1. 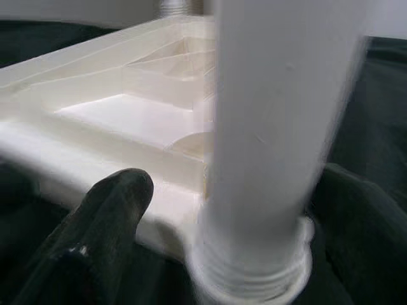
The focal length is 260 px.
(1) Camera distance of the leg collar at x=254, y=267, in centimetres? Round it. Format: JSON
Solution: {"answer_cm": 8}
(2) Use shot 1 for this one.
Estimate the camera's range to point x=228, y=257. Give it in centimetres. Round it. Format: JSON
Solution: {"answer_cm": 8}
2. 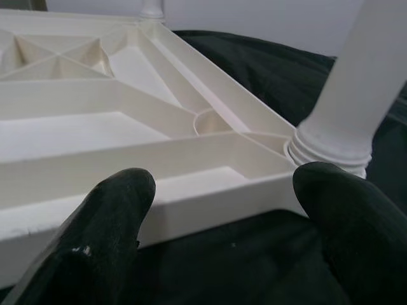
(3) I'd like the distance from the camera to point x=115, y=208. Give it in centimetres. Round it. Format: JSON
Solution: {"answer_cm": 7}
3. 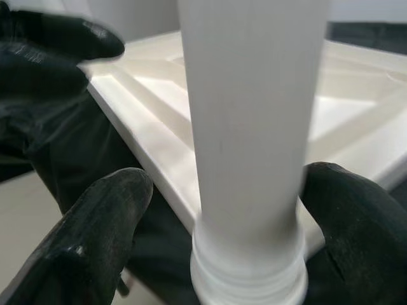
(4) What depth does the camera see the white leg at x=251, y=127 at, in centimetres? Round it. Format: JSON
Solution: {"answer_cm": 7}
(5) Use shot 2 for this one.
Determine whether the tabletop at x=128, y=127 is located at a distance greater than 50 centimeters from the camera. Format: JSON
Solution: {"answer": false}
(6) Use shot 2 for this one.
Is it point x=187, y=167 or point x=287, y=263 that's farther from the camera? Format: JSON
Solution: {"answer": "point x=187, y=167"}
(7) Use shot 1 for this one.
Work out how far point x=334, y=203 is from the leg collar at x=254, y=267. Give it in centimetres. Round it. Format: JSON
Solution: {"answer_cm": 3}
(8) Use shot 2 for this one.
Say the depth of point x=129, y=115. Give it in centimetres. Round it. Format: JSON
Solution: {"answer_cm": 21}
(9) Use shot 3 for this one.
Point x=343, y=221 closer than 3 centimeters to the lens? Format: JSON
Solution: {"answer": false}
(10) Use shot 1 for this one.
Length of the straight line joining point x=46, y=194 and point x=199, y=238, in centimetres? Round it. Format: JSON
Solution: {"answer_cm": 11}
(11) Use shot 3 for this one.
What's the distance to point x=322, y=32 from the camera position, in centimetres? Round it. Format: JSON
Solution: {"answer_cm": 6}
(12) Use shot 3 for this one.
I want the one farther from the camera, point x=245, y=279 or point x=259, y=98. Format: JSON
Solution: {"answer": "point x=245, y=279"}
